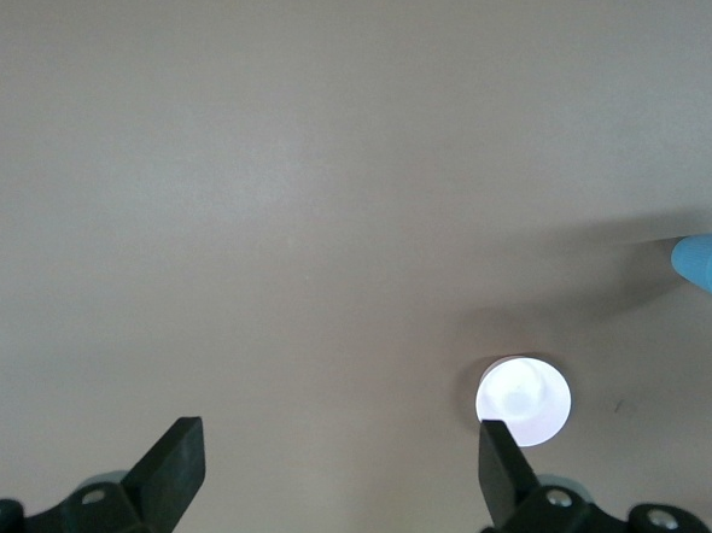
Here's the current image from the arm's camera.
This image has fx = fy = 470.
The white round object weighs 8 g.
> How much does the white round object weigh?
The white round object weighs 8 g.
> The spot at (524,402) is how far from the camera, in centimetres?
61.9cm
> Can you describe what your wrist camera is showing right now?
The view is mostly a plain greyish-beige surface, with two black gripper jaws reaching in from the bottom corners. A bright white round object sits by the right jaw, and part of a blue rounded object shows at the right edge. Soft shadows spread across the surface around these objects.
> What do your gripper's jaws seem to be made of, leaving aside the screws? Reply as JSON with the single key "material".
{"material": "black plastic"}
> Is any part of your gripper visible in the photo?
Yes, both jaws are visible.
